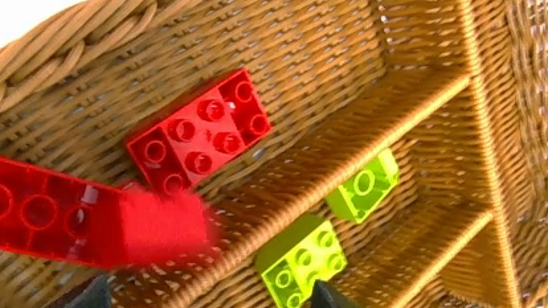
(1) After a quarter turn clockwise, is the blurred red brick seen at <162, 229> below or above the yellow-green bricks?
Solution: Above
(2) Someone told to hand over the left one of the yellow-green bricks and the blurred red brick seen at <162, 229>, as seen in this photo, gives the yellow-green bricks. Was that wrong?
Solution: Yes
